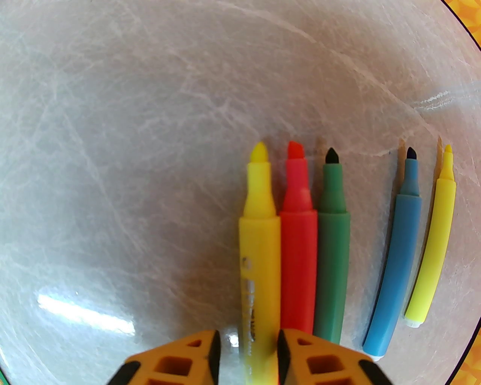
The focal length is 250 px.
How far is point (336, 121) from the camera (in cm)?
10.4
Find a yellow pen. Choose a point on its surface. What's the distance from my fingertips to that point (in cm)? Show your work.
Where the fingertips would meet: at (248, 331), depth ≈ 9.0 cm
Yellow pen: at (259, 225), depth ≈ 8.3 cm
Forward = object depth - fingertip depth = 8.3 - 9.0 = -0.7 cm
Right of the fingertips ≈ 0.4 cm
Down from the fingertips ≈ -4.3 cm
Distance = √(forward² + right² + down²) = √((-0.7)² + 0.4² + (-4.3)²) = 4.4 cm
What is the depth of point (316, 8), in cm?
9.8
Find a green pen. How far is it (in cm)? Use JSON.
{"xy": [335, 218], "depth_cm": 9.4}
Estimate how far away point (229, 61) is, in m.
0.090
